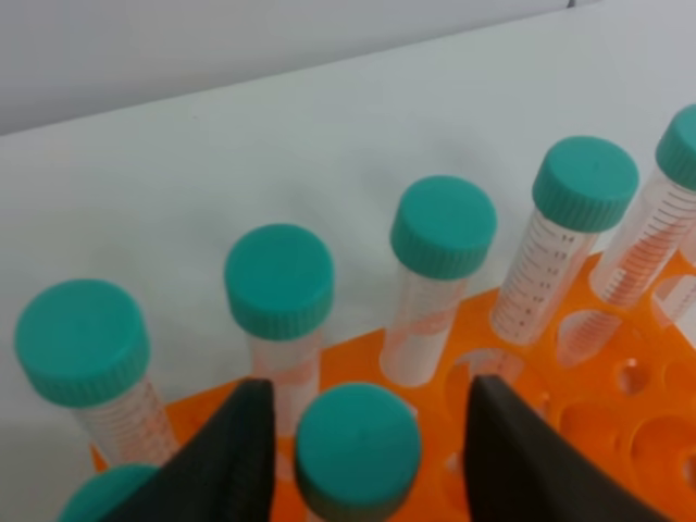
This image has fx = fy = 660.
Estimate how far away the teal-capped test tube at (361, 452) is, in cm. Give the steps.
True size ≈ 1.9 cm
Opposite edges: (296, 452), (421, 452)
Apparent size = 421 - 296 = 125 px
Depth = focal length * true size / apparent size = 660 * 1.9 / 125 = 10.0 cm
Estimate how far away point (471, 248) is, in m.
0.132
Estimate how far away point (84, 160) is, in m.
0.302
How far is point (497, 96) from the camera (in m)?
0.350
